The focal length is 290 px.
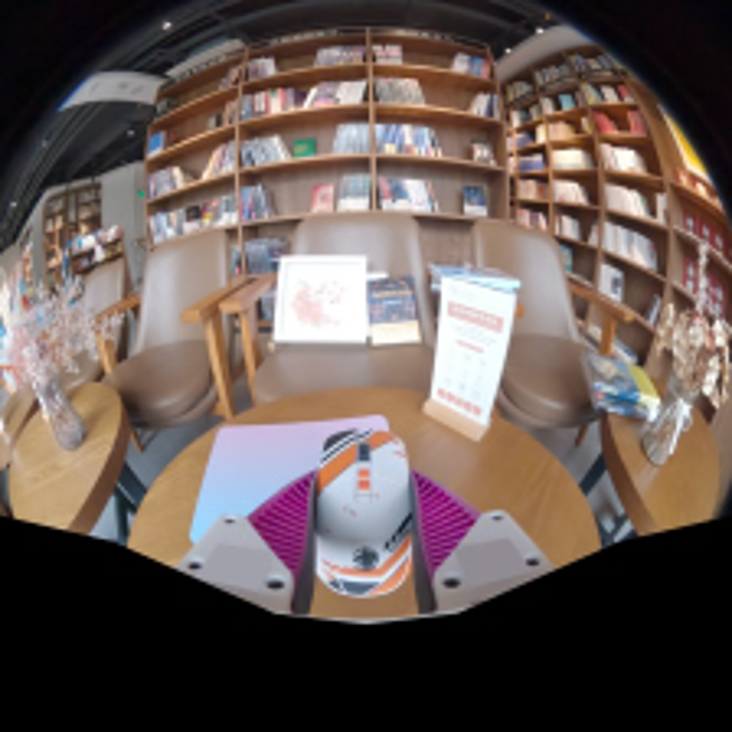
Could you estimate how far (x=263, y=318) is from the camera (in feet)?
6.56

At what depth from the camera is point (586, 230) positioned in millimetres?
1826

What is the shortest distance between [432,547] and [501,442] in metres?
0.34

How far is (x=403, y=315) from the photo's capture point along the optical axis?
86.5 cm

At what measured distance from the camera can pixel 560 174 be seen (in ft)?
5.66

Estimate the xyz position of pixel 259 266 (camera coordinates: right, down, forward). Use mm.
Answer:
(-726, -673, 1778)

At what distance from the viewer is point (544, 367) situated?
731mm

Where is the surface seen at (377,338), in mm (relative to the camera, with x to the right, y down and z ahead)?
(34, -81, 861)

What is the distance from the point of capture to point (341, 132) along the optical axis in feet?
4.20

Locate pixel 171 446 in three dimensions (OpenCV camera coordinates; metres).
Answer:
(-0.863, 0.359, 1.012)

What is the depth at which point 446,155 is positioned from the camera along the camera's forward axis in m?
1.53

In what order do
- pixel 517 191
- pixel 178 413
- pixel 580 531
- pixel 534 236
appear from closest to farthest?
pixel 580 531 < pixel 178 413 < pixel 534 236 < pixel 517 191

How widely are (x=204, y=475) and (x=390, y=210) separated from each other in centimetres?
166.5

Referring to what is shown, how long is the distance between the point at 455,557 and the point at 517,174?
3.77 metres

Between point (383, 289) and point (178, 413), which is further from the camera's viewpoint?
point (383, 289)

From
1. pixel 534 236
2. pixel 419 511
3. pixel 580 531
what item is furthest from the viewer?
pixel 534 236

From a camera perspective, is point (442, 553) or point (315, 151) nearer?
point (442, 553)

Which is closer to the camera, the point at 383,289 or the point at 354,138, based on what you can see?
the point at 383,289

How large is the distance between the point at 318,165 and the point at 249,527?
6.543ft

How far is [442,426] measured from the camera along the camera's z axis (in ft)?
1.35

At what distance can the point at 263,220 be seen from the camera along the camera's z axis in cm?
159.3

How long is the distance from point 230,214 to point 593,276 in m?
3.00

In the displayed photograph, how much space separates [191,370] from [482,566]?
0.89 meters
